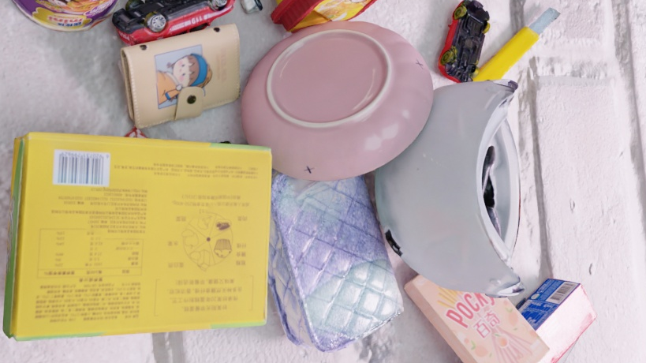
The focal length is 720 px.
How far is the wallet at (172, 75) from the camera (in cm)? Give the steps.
Edges: (124, 88), (239, 62)
Physical span ~ 11.3 cm
Span in pixels = sqrt((239 - 124)**2 + (88 - 62)**2) = 118 px
Distance = focal length * physical span / span in pixels = 720 * 11.3 / 118 = 68.9 cm
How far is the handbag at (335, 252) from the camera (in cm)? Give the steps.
Edges: (279, 173), (335, 350)
Physical span ~ 19.0 cm
Span in pixels = sqrt((335 - 279)**2 + (350 - 173)**2) = 186 px
Distance = focal length * physical span / span in pixels = 720 * 19.0 / 186 = 73.5 cm
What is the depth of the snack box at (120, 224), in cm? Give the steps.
Edges: (8, 236), (269, 236)
Physical span ~ 21.8 cm
Span in pixels = 269 - 8 = 261 px
Distance = focal length * physical span / span in pixels = 720 * 21.8 / 261 = 60.1 cm
